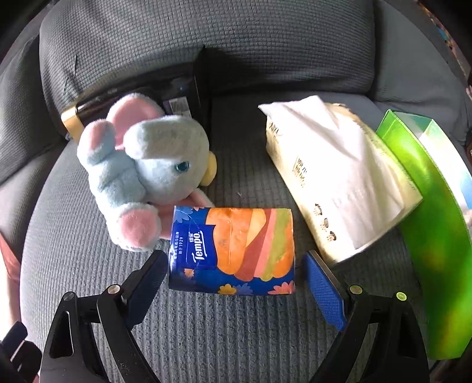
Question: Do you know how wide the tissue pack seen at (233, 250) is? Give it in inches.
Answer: My estimate is 2.0 in.

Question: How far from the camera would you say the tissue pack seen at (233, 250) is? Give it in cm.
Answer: It's 9.6 cm away.

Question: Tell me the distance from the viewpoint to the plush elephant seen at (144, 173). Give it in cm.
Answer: Looks like 10.9 cm.

